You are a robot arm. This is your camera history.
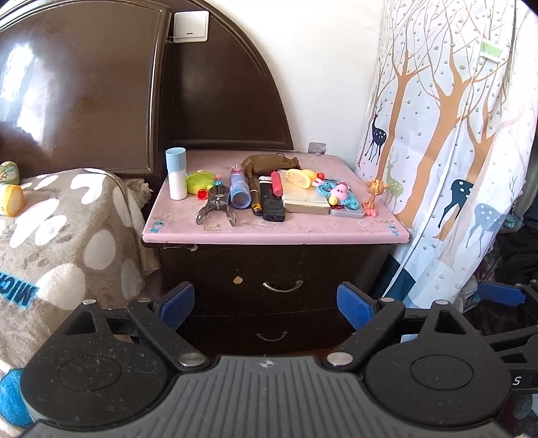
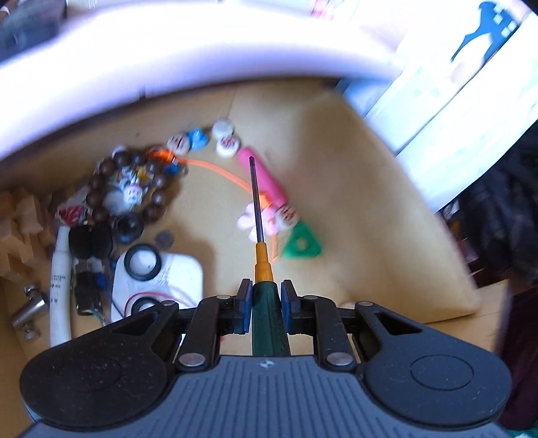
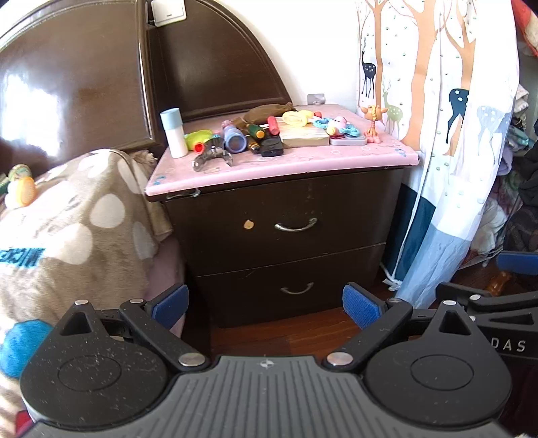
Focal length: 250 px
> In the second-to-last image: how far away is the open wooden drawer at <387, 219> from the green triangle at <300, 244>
10.9 cm
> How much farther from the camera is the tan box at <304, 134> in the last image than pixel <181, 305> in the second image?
22.9 cm
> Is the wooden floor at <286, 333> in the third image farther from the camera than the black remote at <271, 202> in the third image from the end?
yes
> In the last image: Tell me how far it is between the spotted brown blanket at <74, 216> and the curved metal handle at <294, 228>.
37.2 cm
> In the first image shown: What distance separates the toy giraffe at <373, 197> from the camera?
46.0 cm
